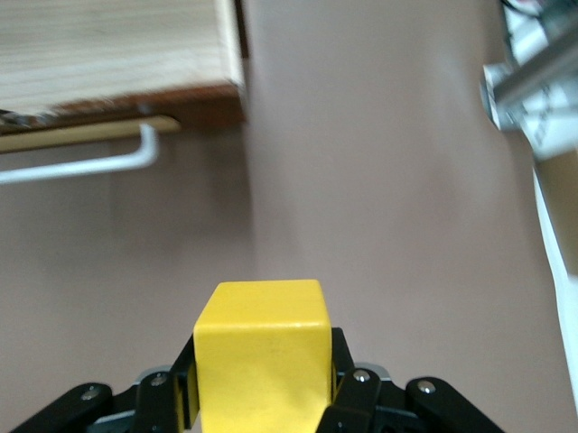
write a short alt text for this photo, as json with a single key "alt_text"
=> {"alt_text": "a block held between black gripper fingers above a plain floor, with the edge of a wooden piece of furniture nearby"}
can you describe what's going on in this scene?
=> a gripper at the bottom of the frame is holding a block over a smooth, plain floor. the corner of a wooden-looking piece of furniture with a pale bar sticks in at the upper left, and some metal and pale objects are partly visible along the right edge.
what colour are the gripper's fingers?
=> they're mostly black.
Please report the distance between the lens and the point at (118, 41). In centimetres, please. No need to be exact.
=> approx. 33 cm
